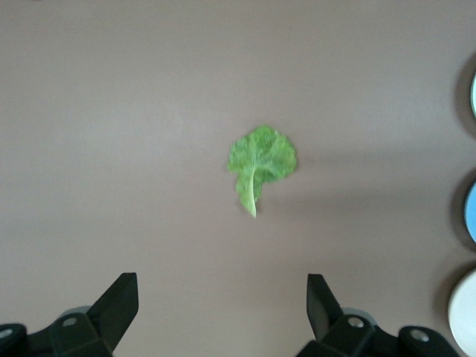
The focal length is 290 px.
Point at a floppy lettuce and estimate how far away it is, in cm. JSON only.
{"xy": [263, 155], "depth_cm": 55.7}
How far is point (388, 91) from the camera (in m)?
0.543
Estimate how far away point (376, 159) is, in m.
0.562
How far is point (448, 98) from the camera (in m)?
0.540
